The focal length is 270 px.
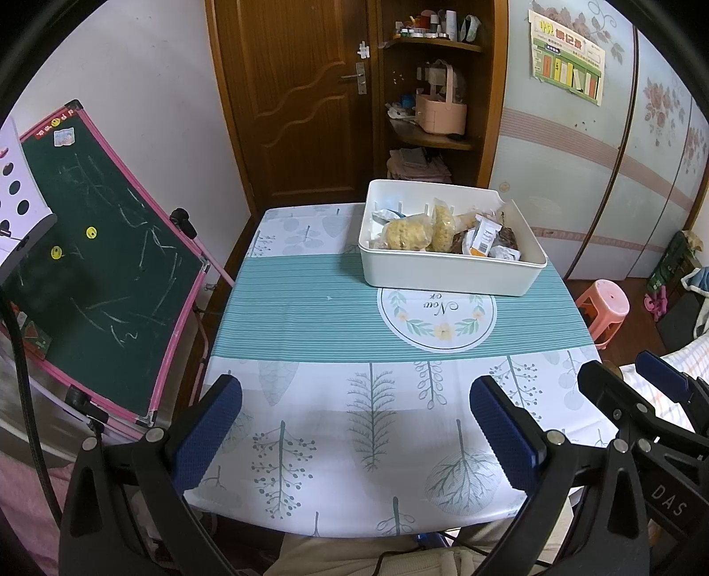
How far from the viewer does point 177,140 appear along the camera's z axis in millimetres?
854

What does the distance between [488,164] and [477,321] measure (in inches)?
30.31

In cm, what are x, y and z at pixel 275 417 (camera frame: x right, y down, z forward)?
(-10.1, 15.3, 32.4)

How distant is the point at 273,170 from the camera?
5.042 ft

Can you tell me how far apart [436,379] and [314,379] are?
166 millimetres

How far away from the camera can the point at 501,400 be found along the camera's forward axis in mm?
77

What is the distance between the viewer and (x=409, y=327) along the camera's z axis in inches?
15.88

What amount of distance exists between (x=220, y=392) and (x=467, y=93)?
1.20m

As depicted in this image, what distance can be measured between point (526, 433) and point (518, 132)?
3.650 feet

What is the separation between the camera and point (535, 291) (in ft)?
1.42

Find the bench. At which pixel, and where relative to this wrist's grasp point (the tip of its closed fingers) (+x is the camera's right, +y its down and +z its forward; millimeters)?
[310, 310], offset (-67, -18, 305)

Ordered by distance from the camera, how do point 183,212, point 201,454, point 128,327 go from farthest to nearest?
point 183,212 → point 128,327 → point 201,454

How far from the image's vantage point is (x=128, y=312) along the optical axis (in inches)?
18.12

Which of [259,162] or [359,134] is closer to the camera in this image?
[359,134]

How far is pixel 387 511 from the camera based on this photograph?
0.787ft

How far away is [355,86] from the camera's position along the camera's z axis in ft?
3.71

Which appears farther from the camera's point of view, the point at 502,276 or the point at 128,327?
the point at 128,327

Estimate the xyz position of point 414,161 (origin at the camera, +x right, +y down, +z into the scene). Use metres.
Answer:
(0.316, -0.706, 1.238)
